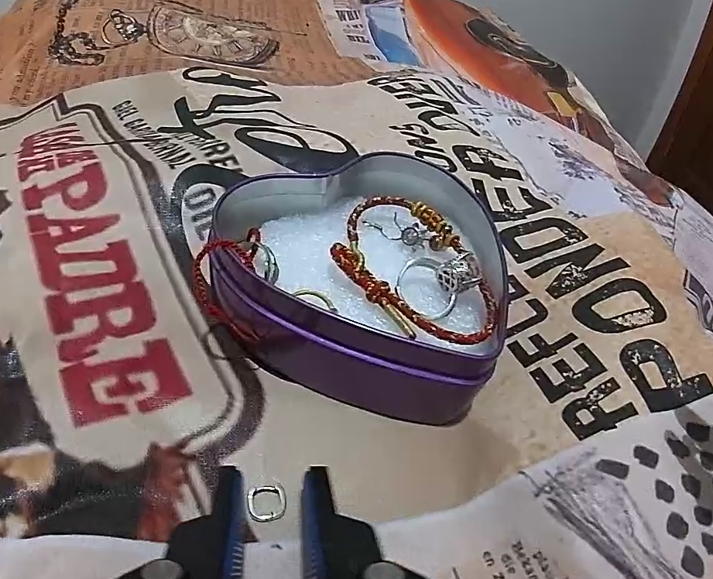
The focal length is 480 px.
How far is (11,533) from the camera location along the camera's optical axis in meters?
0.081

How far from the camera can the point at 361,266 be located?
0.508 ft

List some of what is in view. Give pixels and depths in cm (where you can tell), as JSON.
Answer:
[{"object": "bedspread", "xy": [90, 299], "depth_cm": 14.3}, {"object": "silver ring", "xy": [265, 504]}, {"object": "heart tin", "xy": [357, 361], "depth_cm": 13.3}]

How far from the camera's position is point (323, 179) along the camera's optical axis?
178 millimetres

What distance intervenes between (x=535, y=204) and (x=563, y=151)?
7.0cm

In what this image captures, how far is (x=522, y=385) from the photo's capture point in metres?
0.152

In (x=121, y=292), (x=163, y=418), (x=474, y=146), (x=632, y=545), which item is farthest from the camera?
(x=474, y=146)

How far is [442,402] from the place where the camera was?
5.42 inches

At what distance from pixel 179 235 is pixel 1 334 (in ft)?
0.258

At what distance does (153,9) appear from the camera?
1.281ft

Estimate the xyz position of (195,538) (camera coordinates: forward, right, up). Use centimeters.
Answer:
(8.1, -3.1, -4.9)

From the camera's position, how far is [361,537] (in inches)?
3.47

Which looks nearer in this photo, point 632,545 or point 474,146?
point 632,545

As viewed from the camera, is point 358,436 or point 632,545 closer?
point 632,545

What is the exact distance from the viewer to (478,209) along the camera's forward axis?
0.177 metres

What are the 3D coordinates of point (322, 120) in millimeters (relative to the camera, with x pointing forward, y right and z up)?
(268, -17, 100)

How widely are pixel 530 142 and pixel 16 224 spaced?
0.966ft

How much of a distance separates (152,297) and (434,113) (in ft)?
0.729
